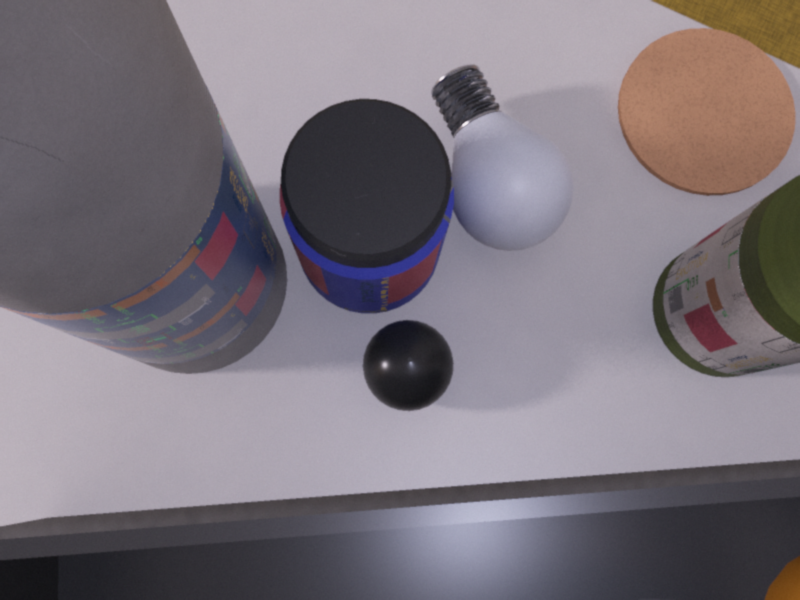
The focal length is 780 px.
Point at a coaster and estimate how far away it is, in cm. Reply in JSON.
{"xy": [706, 111], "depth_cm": 38.8}
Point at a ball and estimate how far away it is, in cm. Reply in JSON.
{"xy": [408, 365], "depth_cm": 32.3}
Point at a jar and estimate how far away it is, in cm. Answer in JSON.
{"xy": [367, 203], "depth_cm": 27.7}
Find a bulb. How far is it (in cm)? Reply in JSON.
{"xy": [500, 167], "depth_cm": 32.7}
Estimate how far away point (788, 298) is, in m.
0.262
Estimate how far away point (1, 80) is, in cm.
12.3
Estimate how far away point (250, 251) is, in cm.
27.3
